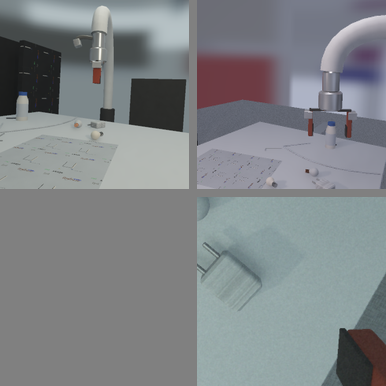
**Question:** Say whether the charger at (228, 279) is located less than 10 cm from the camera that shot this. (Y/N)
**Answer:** N

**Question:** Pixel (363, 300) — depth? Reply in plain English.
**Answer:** Maybe 31.4 cm.

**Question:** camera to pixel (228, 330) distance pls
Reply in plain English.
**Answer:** It's about 30.0 cm away.

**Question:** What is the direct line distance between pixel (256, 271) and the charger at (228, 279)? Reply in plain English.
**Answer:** I get 3.3 cm.

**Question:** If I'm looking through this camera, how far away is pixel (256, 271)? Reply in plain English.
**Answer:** Roughly 28.6 cm from the viewpoint.

